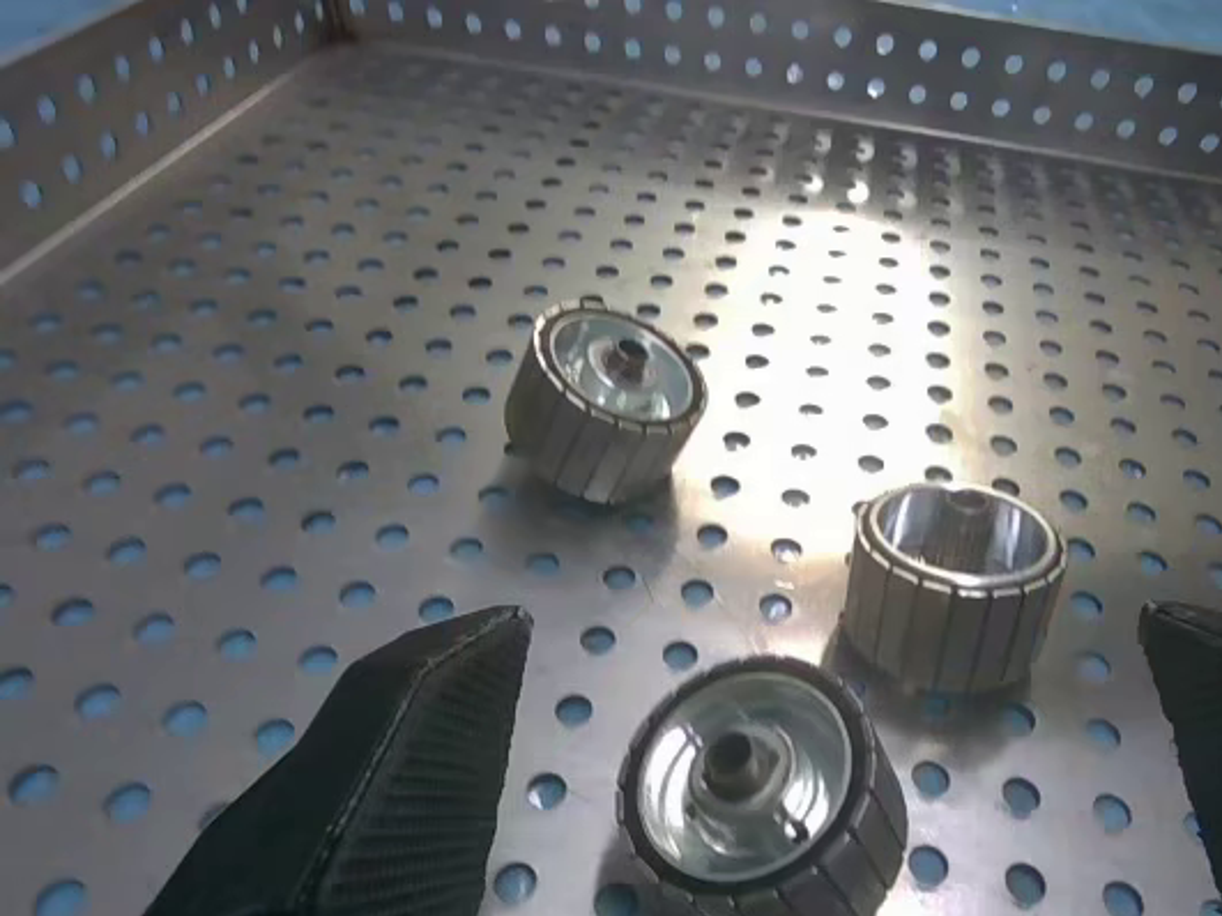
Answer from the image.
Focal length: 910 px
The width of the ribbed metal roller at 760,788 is 3.9 centimeters.
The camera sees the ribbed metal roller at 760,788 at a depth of 11.5 centimeters.
